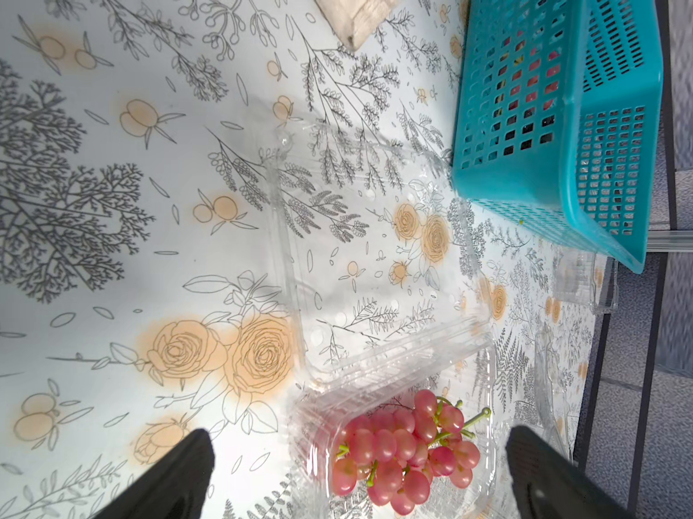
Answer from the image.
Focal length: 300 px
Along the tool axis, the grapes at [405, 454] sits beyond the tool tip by 7.1 cm.
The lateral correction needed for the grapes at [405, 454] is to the right.
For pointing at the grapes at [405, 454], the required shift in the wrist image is down.
